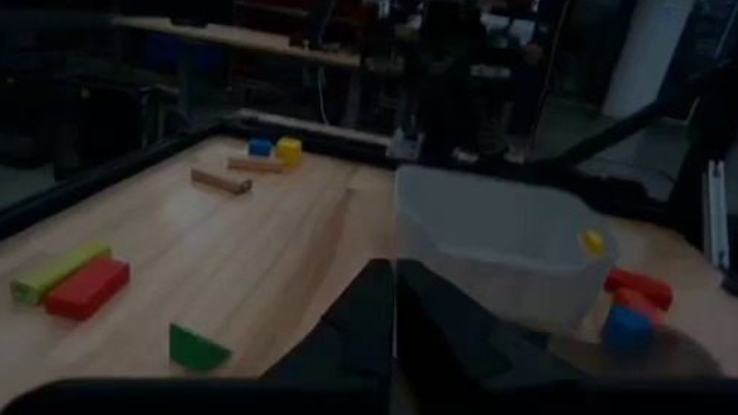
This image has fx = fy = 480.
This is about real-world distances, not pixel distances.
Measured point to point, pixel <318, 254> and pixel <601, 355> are 26 centimeters apart.
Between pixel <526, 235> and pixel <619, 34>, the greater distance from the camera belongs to pixel <619, 34>.
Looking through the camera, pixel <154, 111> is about 250 centimeters away.
